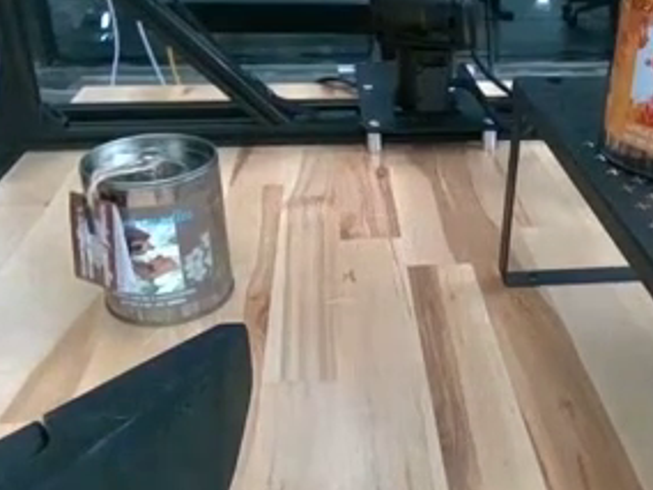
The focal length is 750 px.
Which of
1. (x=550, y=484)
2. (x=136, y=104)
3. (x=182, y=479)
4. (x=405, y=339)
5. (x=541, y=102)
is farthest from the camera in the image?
(x=136, y=104)

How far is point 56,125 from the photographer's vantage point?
2.284 feet

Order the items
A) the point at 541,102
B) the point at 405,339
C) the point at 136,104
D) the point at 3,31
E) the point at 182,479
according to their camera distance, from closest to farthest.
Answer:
the point at 182,479, the point at 541,102, the point at 405,339, the point at 3,31, the point at 136,104

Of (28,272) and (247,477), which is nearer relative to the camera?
(247,477)

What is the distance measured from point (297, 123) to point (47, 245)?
0.807ft

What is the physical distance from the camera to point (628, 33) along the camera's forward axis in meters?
0.280

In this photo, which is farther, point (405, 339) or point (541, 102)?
point (405, 339)

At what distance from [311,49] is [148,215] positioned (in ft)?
2.145

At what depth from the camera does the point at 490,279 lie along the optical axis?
0.484m

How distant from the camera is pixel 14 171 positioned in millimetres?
669

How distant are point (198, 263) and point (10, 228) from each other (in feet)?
0.648

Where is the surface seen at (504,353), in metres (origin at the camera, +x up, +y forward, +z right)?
(-0.062, 0.418, 0.102)

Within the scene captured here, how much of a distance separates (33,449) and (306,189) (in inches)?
21.53

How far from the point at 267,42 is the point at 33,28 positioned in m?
0.406

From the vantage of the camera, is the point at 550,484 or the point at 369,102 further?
the point at 369,102

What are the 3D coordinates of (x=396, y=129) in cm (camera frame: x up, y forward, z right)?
(10.4, 67.1, 6.5)

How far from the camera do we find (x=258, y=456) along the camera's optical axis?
0.361 metres

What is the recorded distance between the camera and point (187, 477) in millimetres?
89

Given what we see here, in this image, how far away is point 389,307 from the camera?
0.463m

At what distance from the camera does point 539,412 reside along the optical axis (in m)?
0.373

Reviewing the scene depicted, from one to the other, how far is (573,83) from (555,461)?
0.206 metres

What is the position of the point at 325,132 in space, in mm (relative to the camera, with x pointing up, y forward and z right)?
(104, 693, 2)

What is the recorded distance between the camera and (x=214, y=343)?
0.327ft
